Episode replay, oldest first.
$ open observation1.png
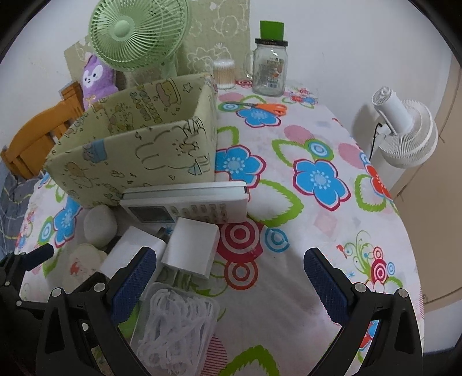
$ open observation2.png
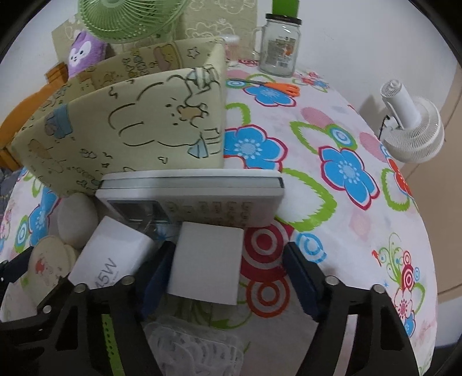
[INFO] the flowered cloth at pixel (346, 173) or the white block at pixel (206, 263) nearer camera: the white block
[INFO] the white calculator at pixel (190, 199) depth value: 9.6 cm
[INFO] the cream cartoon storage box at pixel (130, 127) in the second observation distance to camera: 7.6 cm
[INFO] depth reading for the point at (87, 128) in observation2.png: 7.1 cm
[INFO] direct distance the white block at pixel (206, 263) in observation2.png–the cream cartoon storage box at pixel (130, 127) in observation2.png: 8.4 cm
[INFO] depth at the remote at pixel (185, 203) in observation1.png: 14.9 cm
